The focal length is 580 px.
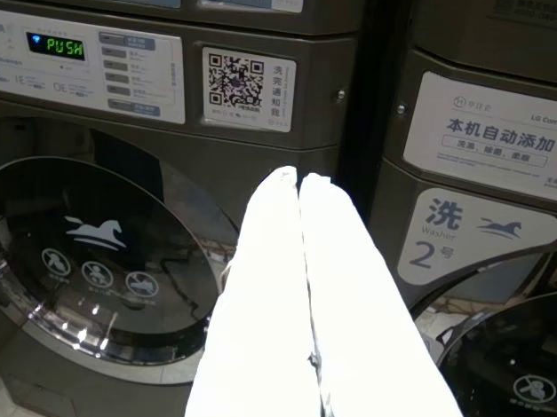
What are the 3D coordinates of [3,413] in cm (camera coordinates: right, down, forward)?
(-63.7, 47.4, 129.3)

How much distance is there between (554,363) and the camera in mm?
765

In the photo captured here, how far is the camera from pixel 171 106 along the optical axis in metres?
0.655

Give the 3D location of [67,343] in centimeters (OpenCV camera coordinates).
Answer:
(-37.6, 24.1, 100.7)

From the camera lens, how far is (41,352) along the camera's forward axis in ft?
3.572

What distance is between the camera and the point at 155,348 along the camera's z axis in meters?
0.986

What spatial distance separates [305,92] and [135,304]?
19.44 inches

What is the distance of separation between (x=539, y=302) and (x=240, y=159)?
394mm

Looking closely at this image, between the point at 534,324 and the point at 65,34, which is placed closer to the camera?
the point at 65,34

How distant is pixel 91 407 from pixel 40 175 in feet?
1.960

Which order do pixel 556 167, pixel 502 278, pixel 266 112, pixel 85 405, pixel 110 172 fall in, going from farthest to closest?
pixel 85 405 → pixel 110 172 → pixel 502 278 → pixel 266 112 → pixel 556 167

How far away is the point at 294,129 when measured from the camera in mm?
647

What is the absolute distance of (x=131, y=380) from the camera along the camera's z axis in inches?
41.05

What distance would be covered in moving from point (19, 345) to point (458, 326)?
32.14 inches

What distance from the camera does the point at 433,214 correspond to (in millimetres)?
659

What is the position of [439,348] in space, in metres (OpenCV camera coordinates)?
(0.213, 0.188, 0.785)

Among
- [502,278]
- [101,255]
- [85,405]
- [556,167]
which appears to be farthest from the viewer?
[85,405]

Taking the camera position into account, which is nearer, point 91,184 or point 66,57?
point 66,57

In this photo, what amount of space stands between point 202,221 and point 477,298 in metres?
0.358

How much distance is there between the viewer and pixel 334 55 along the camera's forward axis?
0.595m

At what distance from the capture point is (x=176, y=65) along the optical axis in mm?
620

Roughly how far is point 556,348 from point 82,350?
75.1cm

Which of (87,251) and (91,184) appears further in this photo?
(87,251)
